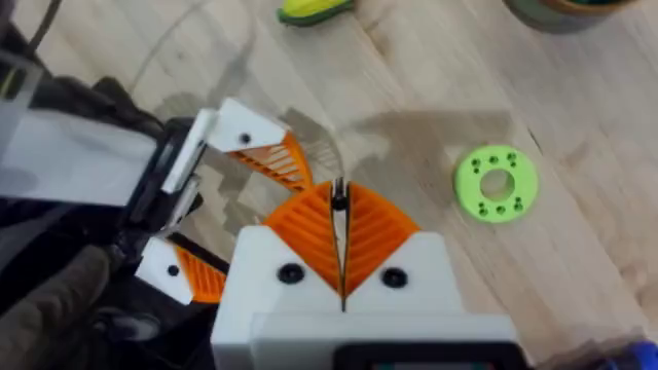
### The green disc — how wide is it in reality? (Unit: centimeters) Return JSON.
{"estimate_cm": 8.9}

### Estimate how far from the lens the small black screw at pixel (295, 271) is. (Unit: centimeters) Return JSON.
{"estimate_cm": 12.8}

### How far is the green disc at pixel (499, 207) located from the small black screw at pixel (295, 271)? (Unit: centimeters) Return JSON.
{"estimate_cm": 37.0}

